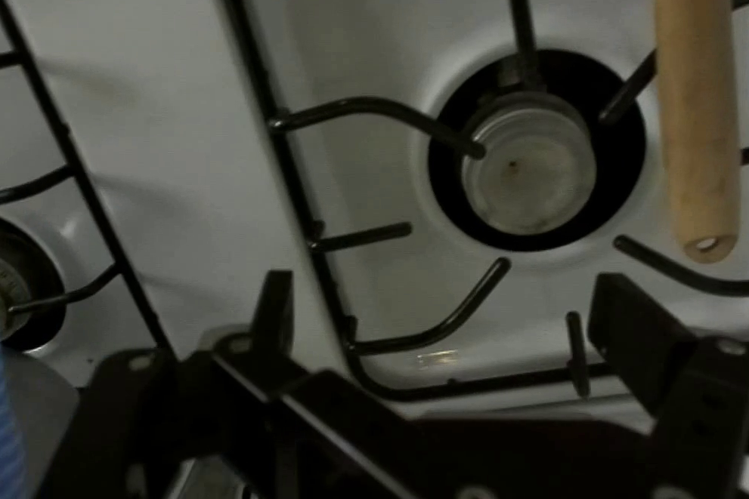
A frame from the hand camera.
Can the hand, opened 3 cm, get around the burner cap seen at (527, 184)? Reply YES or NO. NO
